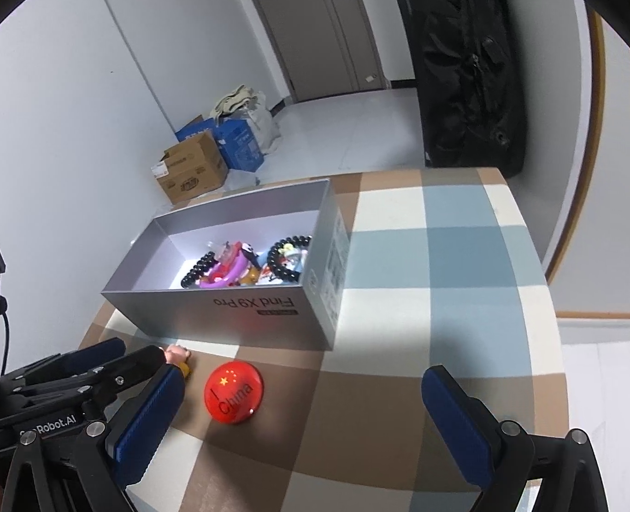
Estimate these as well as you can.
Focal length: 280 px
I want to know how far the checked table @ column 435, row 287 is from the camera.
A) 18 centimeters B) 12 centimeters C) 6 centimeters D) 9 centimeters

A) 18 centimeters

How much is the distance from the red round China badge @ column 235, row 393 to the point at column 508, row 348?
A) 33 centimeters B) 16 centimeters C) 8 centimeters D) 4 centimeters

B) 16 centimeters

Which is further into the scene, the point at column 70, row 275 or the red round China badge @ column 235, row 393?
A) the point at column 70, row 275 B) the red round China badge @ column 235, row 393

A) the point at column 70, row 275

